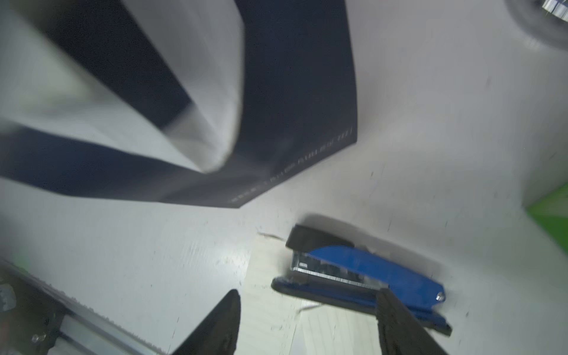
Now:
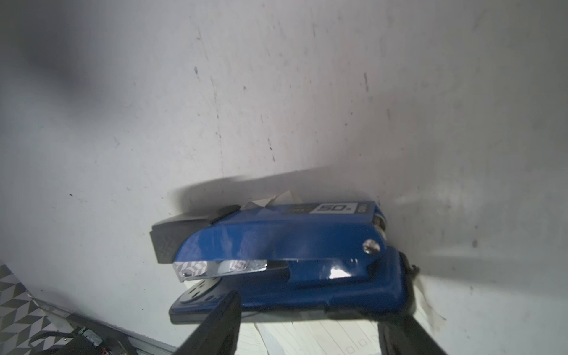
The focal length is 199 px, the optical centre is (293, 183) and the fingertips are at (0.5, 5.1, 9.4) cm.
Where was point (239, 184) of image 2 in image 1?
[357, 232]
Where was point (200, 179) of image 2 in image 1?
[334, 216]
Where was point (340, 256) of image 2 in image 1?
[422, 295]
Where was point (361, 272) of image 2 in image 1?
[428, 308]
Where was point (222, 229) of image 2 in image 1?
[358, 252]
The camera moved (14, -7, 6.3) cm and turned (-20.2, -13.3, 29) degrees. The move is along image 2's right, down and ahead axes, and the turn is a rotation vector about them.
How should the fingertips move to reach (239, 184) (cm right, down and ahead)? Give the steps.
Same point in image 1: (357, 232)
Lens distortion: small
Corrected for the turn = (357, 232) rotated by (20.2, 13.3, -29) degrees = (412, 111)
Parallax in x = 412 - 239 = 173 px
Pixels from centre = 412 - 293 = 119 px
Depth = (focal length * move right - pixels from centre * move ahead) / parallax = (199 * 14 - 119 * 6.3) / 173 = (2786 - 749.7) / 173 = 2036.3 / 173 = 11.8 cm
Right of the camera = (x - centre x) * depth / focal length = (239 - 293) * 11.8 / 199 = -3.2 cm
Down from the camera = (y - centre y) * depth / focal length = (184 - 183) * 11.8 / 199 = 0.1 cm
From the fingertips = (right, down, depth) - fingertips = (-3.2, 0.1, 11.8) - (0.5, 5.1, 9.4) = (-3.7, -5.0, 2.4) cm
Between the fingers? no
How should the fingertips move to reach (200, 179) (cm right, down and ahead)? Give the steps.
Same point in image 1: (334, 216)
Lens distortion: small
Corrected for the turn = (334, 216) rotated by (20.2, 13.3, -29) degrees = (379, 108)
Parallax in x = 379 - 200 = 179 px
Pixels from centre = 379 - 293 = 86 px
Depth = (focal length * move right - pixels from centre * move ahead) / parallax = (199 * 14 - 86 * 6.3) / 179 = (2786 - 541.8) / 179 = 2244.2 / 179 = 12.5 cm
Right of the camera = (x - centre x) * depth / focal length = (200 - 293) * 12.5 / 199 = -5.8 cm
Down from the camera = (y - centre y) * depth / focal length = (179 - 183) * 12.5 / 199 = -0.3 cm
From the fingertips = (right, down, depth) - fingertips = (-5.8, -0.3, 12.5) - (0.5, 5.1, 9.4) = (-6.3, -5.4, 3.1) cm
Between the fingers? no
